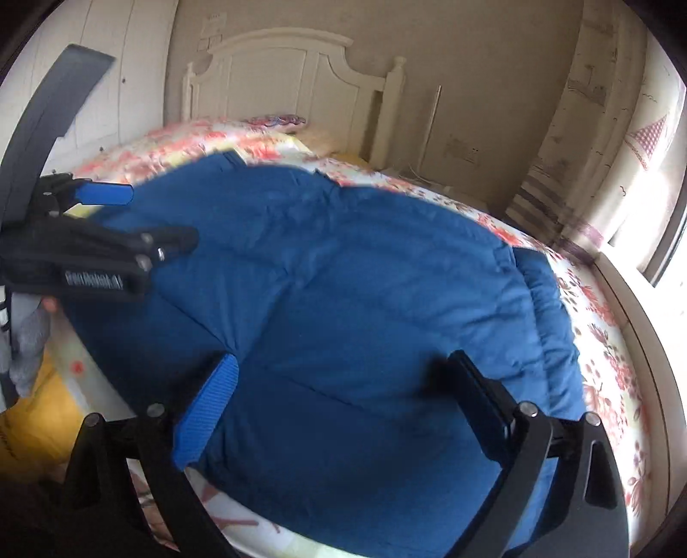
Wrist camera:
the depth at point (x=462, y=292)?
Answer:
16 cm.
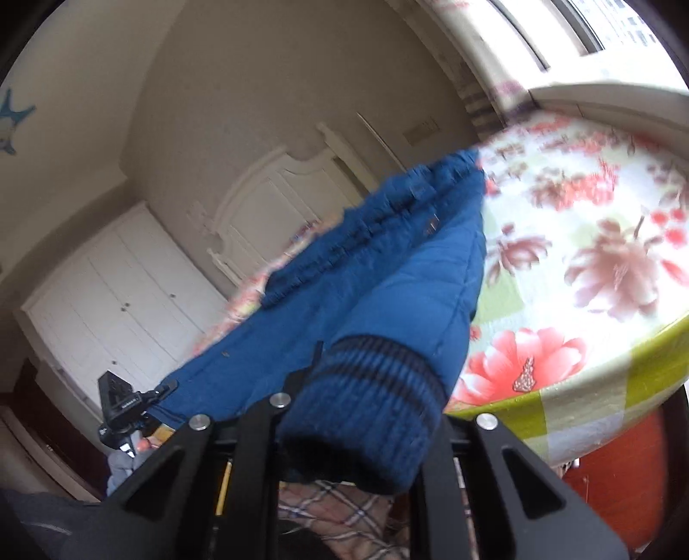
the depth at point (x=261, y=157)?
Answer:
144 cm.
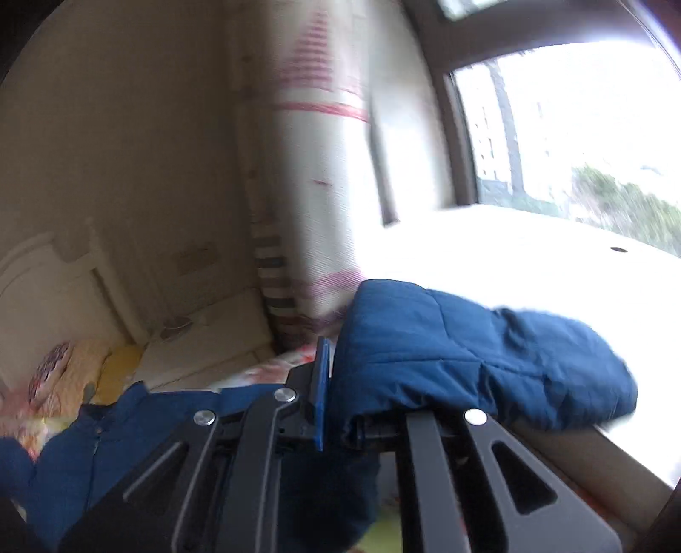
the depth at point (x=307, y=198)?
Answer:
31 cm.
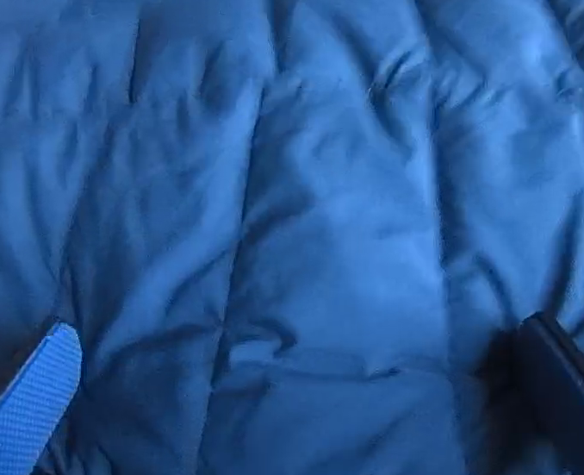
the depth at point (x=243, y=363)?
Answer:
11 cm.
